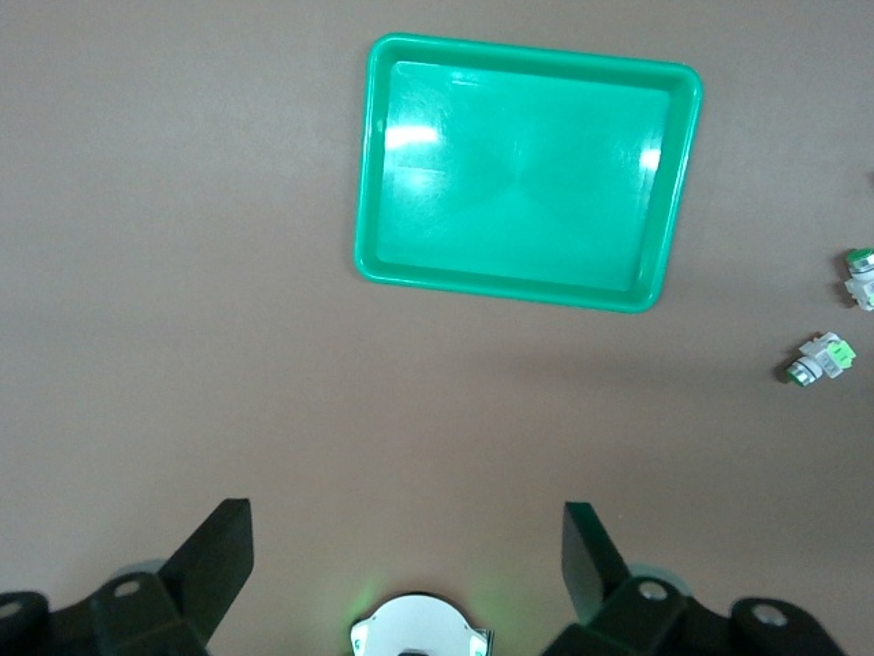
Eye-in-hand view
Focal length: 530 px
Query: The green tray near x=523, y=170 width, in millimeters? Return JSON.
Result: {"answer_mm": 336}
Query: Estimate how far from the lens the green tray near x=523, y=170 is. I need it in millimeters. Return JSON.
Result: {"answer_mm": 573}
